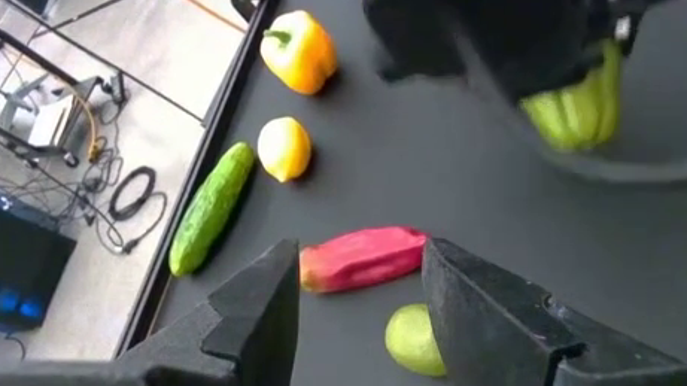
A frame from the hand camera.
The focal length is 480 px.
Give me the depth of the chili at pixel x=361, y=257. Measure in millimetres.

391 millimetres.

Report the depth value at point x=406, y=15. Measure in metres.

0.159 metres.

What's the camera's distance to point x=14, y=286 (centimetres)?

212.0 centimetres.

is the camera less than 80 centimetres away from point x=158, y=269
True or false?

True.

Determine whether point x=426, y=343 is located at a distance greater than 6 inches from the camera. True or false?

True.

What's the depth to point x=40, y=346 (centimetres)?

212.5 centimetres.

